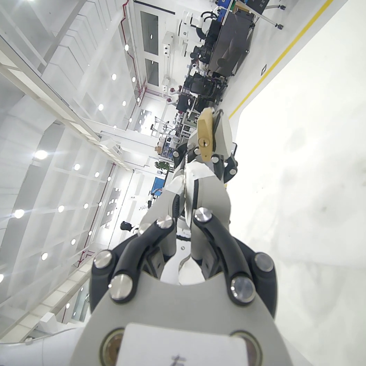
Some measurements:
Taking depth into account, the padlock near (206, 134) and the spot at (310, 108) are thirty centimetres apart.
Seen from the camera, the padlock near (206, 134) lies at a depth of sixteen centimetres.
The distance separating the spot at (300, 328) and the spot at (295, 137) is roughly thirty-three centimetres.
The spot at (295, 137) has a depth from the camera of thirty-four centimetres.
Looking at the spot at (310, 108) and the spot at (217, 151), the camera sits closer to the spot at (217, 151).
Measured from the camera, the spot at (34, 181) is three hundred twenty-five centimetres away.
